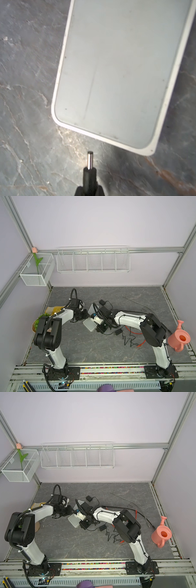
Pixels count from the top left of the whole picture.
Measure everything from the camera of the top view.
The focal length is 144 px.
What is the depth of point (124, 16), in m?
0.083
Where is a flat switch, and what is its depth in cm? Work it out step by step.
Pixel: (120, 66)
Edge pixels: (63, 41), (177, 73)
Size in pixels = sqrt((177 - 63)**2 + (73 - 41)**2) = 118 px
Physical size ~ 7.1 cm
Depth = focal length * physical size / size in pixels = 144 * 7.1 / 118 = 8.7 cm
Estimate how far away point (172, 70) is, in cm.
7.5
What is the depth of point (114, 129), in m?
0.087
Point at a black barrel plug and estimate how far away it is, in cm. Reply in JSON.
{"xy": [89, 164], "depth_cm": 9.2}
